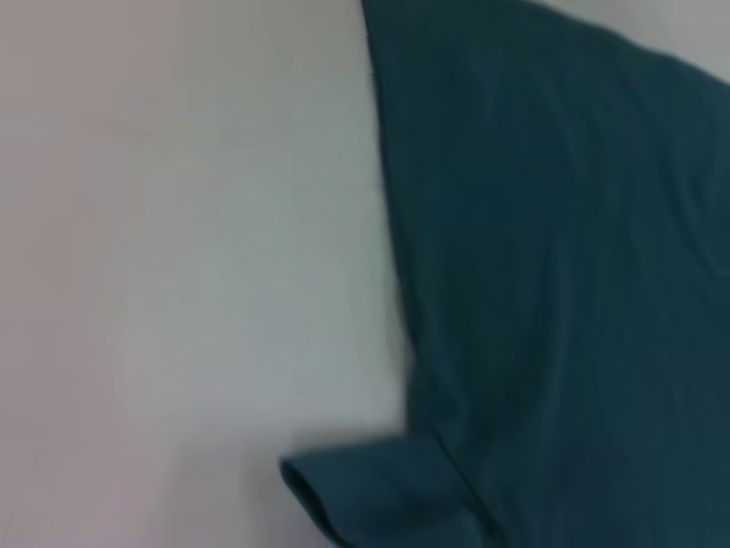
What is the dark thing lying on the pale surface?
It looks like a dark teal shirt.
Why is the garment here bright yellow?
It isn't yellow; it's dark teal.
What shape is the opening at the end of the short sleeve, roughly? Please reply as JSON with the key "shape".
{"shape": "narrow oval"}
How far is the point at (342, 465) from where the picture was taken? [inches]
11 in
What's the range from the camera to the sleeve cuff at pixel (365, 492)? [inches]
11 in
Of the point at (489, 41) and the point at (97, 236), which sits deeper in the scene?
The point at (489, 41)
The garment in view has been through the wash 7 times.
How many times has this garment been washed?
7 times
